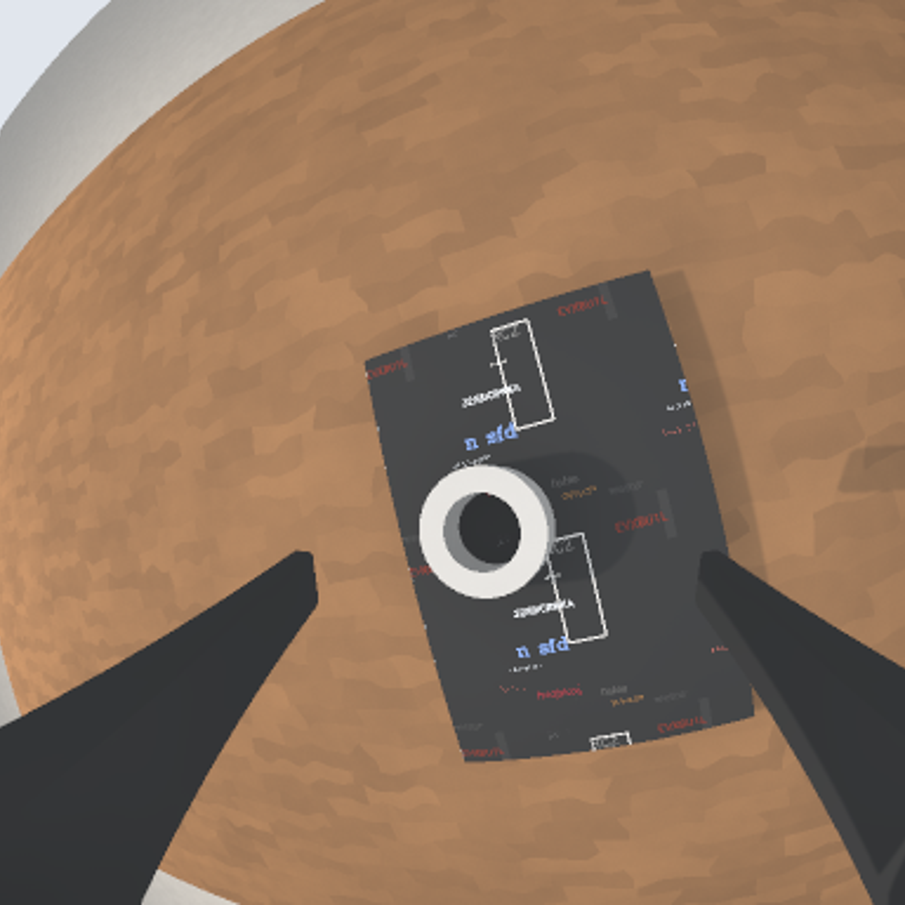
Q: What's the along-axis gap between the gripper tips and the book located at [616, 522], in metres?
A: 0.069 m
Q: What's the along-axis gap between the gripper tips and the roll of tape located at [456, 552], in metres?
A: 0.069 m
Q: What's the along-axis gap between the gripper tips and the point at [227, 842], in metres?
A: 0.081 m
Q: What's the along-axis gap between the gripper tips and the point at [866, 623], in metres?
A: 0.039 m
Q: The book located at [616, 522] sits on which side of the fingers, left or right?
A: right
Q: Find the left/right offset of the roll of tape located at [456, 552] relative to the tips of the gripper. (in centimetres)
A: left by 2.1 cm
